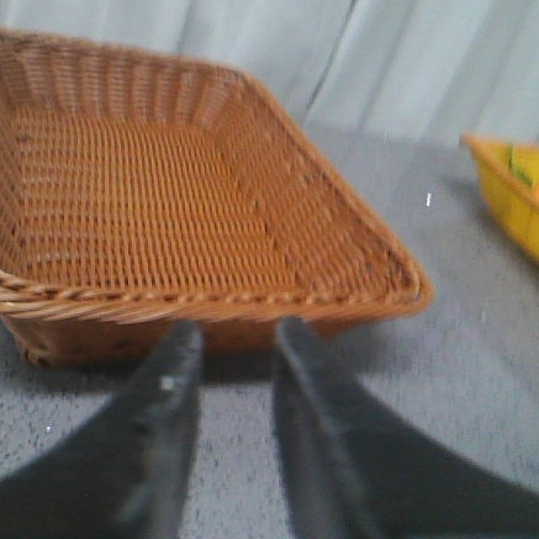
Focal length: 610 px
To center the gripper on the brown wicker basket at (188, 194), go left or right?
I'm going with left.

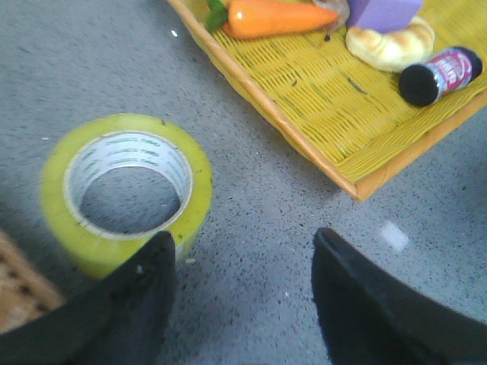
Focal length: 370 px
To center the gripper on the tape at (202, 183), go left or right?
I'm going with left.

